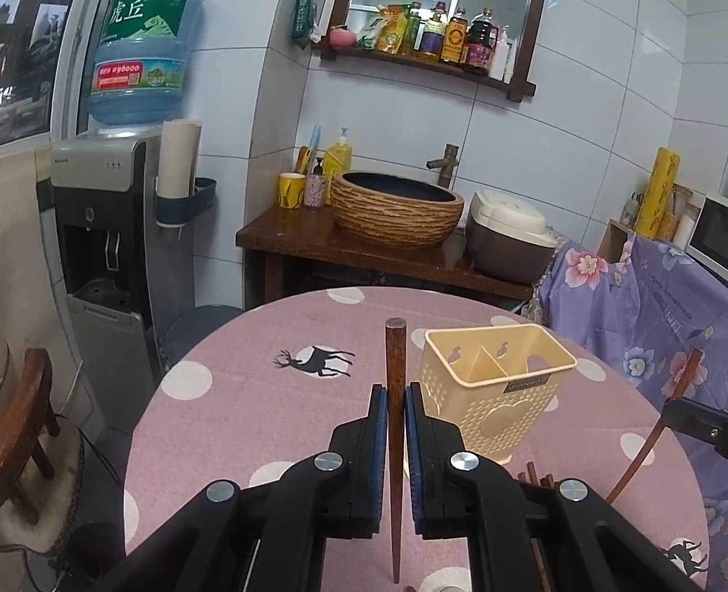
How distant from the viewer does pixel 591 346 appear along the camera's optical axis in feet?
2.642

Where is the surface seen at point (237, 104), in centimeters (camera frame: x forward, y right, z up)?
(75.1, -33.1, 48.1)

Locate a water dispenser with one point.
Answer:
(105, 242)

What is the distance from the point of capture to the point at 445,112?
42.05 inches

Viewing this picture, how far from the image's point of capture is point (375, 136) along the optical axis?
3.707 feet

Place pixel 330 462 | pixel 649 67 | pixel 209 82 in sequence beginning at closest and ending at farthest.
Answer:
pixel 330 462, pixel 209 82, pixel 649 67

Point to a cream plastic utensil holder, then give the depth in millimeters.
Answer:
(490,390), 250 millimeters

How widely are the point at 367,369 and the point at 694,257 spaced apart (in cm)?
113.1

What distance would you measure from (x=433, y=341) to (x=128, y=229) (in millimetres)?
694

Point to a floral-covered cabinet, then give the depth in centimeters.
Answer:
(681, 333), 68.6 centimeters

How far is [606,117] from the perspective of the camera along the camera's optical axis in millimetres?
974

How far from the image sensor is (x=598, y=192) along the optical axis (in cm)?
111.8

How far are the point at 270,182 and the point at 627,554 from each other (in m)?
1.111

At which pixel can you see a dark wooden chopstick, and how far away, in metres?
(394,373), 0.114 metres

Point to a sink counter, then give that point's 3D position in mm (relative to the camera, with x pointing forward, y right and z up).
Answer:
(305,228), at (942, -162, 184)

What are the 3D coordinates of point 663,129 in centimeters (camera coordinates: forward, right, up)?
(93.2, 122.4, 71.8)

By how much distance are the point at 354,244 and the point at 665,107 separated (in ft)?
4.668

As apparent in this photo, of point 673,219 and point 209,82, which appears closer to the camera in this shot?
point 209,82

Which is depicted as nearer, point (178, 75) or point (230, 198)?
point (178, 75)

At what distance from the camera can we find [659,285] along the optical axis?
83.0cm

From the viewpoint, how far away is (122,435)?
3.078 ft

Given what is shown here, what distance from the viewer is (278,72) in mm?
803
